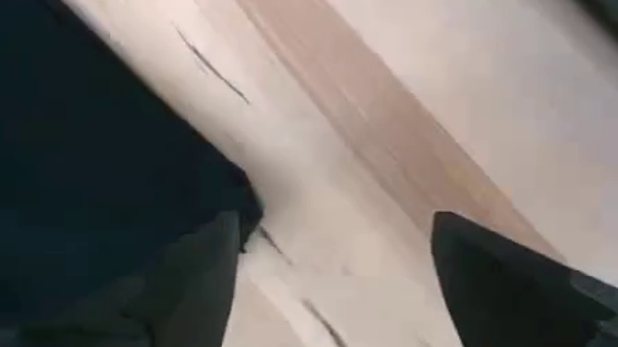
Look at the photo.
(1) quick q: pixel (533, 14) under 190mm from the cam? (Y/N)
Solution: Y.
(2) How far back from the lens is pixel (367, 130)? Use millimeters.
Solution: 152mm.
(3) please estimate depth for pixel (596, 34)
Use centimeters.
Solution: 13.2cm.
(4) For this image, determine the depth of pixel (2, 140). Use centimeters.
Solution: 18.2cm.
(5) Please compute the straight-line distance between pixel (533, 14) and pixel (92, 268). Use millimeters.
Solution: 183mm.
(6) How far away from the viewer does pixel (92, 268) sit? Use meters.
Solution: 0.181m.
